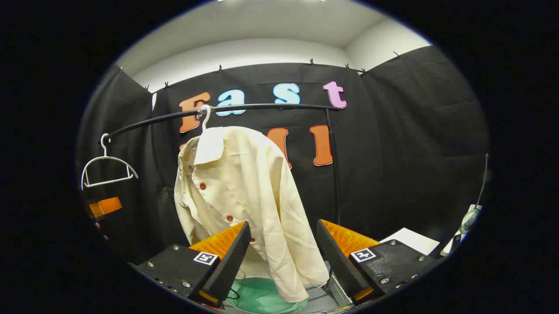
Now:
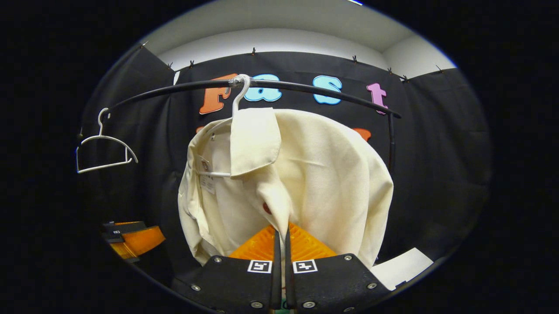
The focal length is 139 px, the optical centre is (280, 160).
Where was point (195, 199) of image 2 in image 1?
[186, 192]
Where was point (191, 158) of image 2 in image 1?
[181, 164]
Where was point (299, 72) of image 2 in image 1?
[261, 83]
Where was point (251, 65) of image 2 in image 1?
[219, 82]
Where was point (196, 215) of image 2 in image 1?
[188, 203]
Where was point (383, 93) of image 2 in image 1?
[340, 89]
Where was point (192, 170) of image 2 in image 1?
[182, 172]
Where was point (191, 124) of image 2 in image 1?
[174, 142]
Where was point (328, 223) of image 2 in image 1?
[255, 185]
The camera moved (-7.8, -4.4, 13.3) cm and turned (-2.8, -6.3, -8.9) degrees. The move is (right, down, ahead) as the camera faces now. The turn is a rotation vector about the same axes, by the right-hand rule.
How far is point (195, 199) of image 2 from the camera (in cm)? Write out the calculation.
Same point in image 1: (186, 192)
Lens distortion: too large to triangulate
Depth by eye ≈ 25.6 cm
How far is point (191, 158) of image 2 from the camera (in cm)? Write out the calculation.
Same point in image 1: (181, 164)
Lens distortion: too large to triangulate
Depth by eye ≈ 25.3 cm
